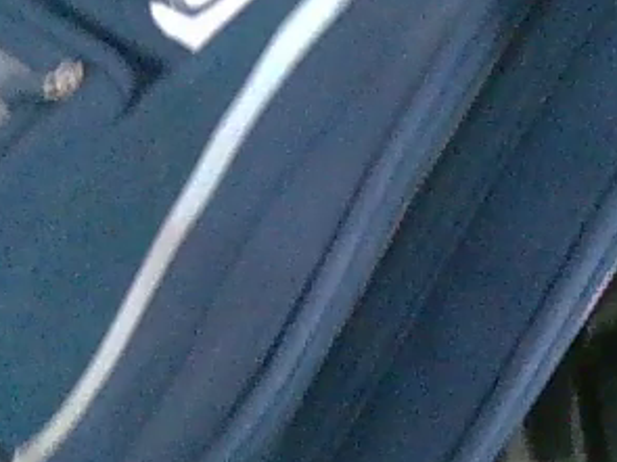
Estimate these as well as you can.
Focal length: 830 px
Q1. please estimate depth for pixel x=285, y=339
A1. 6.1 inches

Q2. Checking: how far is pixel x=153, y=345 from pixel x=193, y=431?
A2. 1.0 inches

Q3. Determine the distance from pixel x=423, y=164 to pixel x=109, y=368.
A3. 3.4 inches

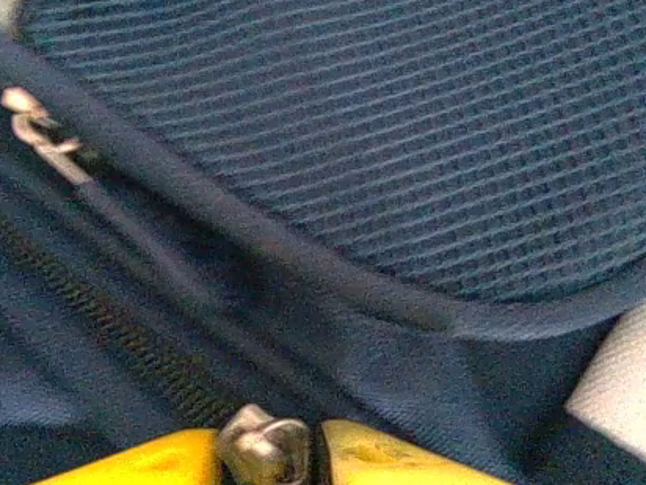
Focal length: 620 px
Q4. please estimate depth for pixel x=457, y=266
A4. 3.2 inches

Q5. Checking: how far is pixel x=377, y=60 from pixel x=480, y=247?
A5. 1.1 inches

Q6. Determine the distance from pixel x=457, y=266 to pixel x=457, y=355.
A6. 0.8 inches

